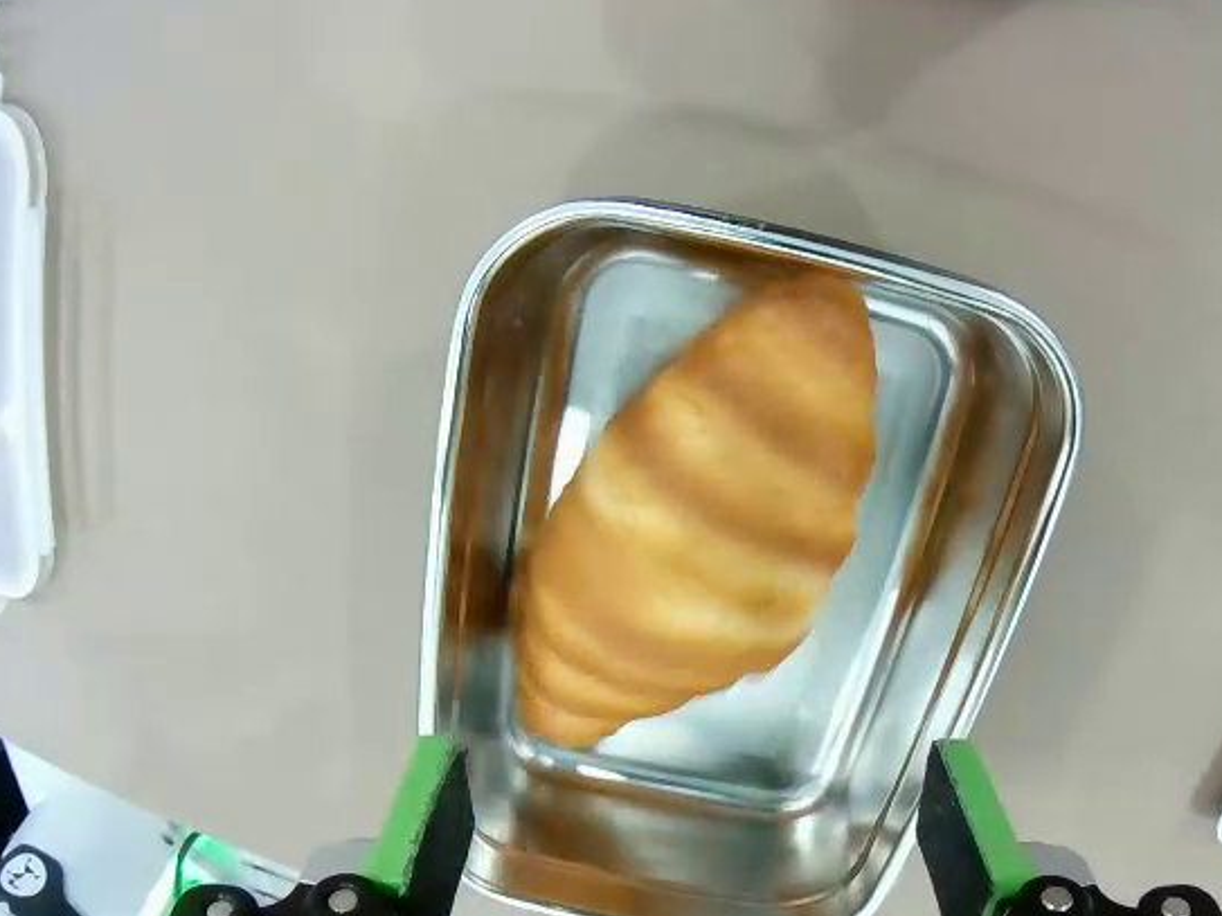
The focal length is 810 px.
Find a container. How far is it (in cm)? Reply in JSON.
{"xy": [743, 820], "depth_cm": 24.5}
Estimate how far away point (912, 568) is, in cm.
21.9
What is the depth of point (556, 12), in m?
0.174
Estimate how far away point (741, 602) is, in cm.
17.5
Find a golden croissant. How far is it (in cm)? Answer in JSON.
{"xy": [698, 534], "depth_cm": 17.0}
